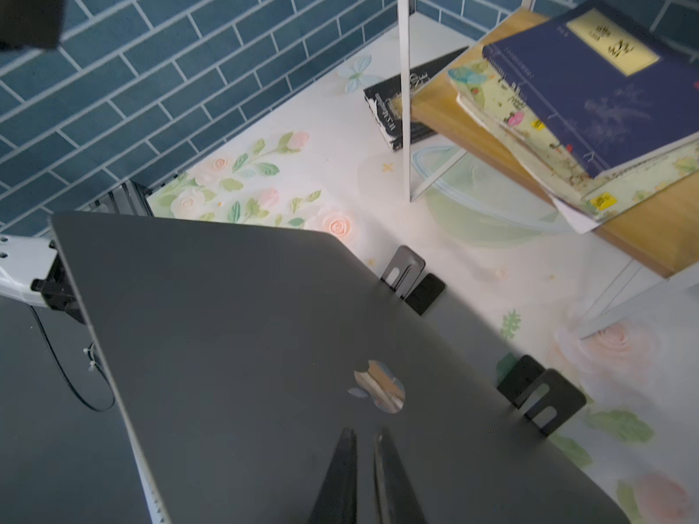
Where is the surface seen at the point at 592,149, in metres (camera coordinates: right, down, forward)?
(0.217, -0.093, 0.259)

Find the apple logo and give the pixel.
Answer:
(377, 385)

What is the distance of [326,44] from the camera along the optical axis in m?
0.681

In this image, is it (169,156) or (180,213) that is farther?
(169,156)

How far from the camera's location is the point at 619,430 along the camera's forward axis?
0.306 metres

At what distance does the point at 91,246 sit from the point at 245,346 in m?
0.075

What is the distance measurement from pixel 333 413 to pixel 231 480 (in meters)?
0.046

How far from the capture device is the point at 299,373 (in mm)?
128

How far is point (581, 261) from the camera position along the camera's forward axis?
39.2 cm

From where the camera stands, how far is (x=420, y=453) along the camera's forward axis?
0.400 ft

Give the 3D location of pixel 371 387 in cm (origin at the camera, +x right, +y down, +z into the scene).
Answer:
(1.2, 5.8, 14.5)

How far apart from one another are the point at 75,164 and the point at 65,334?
28.6 cm

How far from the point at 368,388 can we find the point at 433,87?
1.069 ft

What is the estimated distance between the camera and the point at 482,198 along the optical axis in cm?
46.3

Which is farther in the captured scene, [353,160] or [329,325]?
[353,160]

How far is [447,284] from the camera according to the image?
1.348 feet

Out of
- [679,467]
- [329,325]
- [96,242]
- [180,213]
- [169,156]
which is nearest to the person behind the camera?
[96,242]

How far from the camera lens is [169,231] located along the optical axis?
0.167 meters
